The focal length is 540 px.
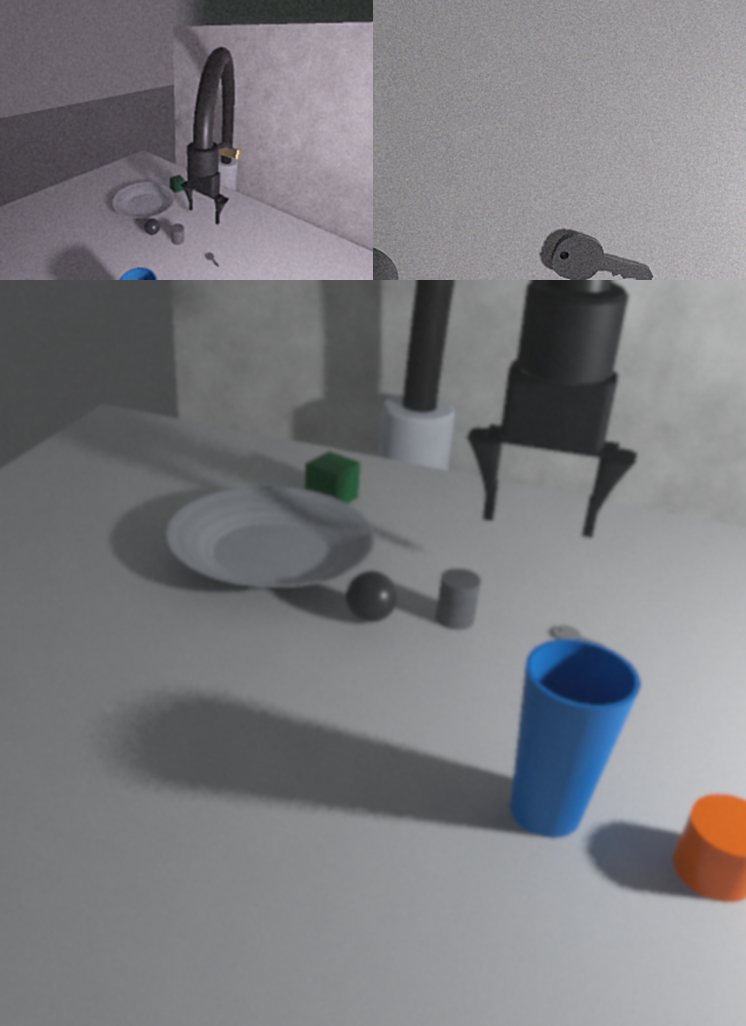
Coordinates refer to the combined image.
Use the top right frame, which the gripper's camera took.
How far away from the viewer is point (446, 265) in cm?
23.1

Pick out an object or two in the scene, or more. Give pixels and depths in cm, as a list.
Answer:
- key [592, 260]: 23.7 cm

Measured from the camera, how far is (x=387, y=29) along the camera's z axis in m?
0.193

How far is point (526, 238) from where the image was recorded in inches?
9.15

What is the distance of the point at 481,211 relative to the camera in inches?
8.84
